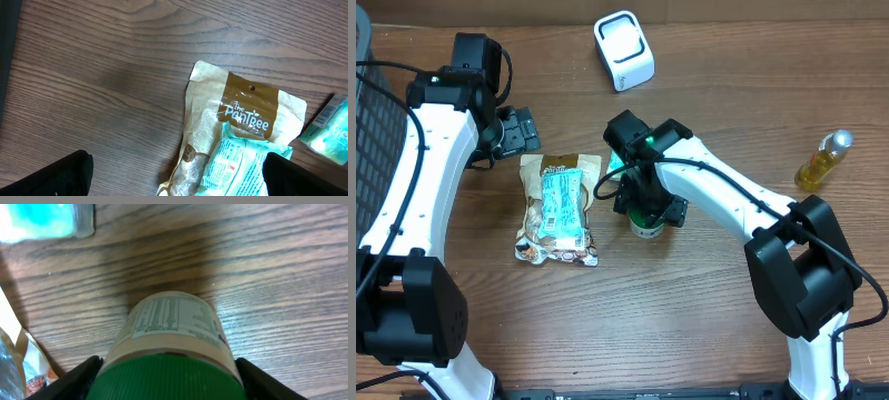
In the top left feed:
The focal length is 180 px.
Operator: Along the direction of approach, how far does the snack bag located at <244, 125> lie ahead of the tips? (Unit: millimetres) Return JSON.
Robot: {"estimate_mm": 101}
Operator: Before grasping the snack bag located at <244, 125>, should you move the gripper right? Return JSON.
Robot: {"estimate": true}
